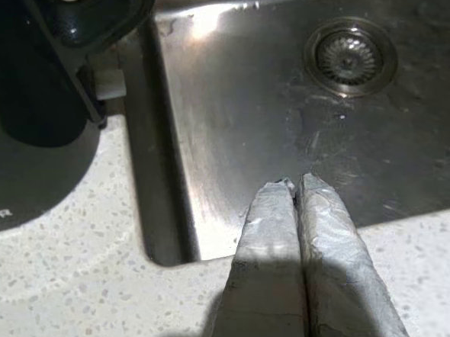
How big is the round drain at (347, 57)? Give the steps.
True size ≈ 11.3 cm
Edge pixels: (303, 57), (395, 57)
Size in pixels = 395 − 303 = 92 px
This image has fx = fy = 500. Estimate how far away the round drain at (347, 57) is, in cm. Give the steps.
Distance = focal length × true size / size in pixels = 500 × 11.3 / 92 = 61.4 cm
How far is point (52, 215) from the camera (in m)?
0.313
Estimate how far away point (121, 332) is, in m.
0.294
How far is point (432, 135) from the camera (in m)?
0.589
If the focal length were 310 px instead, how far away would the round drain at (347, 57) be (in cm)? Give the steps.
Distance = focal length × true size / size in pixels = 310 × 11.3 / 92 = 38.1 cm
